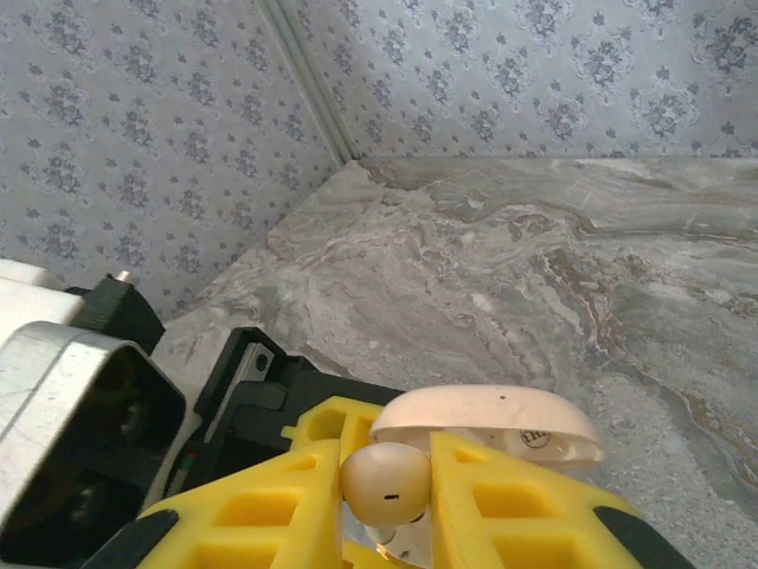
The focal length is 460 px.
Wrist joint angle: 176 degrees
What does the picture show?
A yellow gripper holds a small, pale rounded object near an open pale pink case on a grey marbled surface, with patterned wallpaper behind.
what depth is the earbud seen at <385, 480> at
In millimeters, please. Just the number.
80
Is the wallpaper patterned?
Yes, the wallpaper has a floral pattern.
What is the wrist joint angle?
The wrist joint angle is 176 degrees.
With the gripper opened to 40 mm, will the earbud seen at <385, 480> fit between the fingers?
yes
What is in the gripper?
A small, pale earbud-like object.
